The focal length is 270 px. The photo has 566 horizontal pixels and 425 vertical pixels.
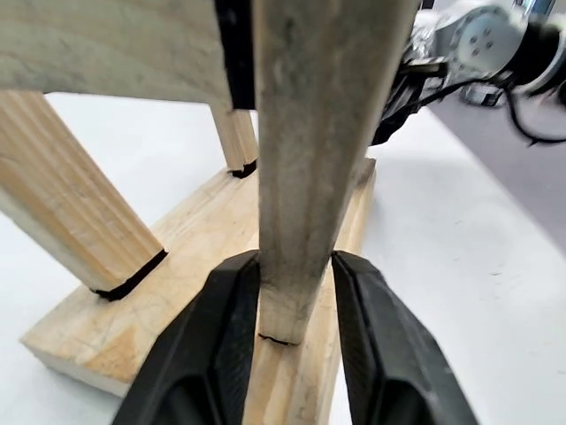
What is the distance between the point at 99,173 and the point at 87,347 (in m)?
0.078

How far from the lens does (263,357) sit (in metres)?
0.117

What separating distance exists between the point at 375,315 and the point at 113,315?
0.412ft

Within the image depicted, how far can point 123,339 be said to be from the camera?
0.391 ft

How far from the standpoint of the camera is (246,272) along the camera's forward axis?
79 mm

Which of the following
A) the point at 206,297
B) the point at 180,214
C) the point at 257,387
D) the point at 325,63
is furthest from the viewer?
the point at 180,214

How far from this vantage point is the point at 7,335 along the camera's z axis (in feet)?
0.461

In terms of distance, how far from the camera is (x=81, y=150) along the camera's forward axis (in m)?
0.118

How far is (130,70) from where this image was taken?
0.055m

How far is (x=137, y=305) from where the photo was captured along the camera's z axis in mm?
132

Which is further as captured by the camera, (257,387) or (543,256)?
(543,256)

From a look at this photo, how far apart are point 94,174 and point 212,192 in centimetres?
10.9

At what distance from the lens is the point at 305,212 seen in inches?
2.64

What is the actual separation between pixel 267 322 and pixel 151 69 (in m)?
0.093

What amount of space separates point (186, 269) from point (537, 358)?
0.696ft

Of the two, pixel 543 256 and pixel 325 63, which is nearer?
pixel 325 63

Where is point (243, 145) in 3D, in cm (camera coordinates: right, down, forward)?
(-4.3, -7.9, 24.6)

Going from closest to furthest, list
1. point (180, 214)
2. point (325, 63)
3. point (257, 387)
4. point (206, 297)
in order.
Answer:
point (325, 63), point (206, 297), point (257, 387), point (180, 214)

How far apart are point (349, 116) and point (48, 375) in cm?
17.4

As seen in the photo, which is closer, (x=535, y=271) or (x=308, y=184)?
(x=308, y=184)

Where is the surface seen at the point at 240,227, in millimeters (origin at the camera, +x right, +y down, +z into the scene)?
(-34, -3, 182)

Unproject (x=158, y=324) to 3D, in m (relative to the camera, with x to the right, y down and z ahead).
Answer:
(-0.061, 0.043, 0.123)

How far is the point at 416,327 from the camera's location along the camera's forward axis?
0.062 meters
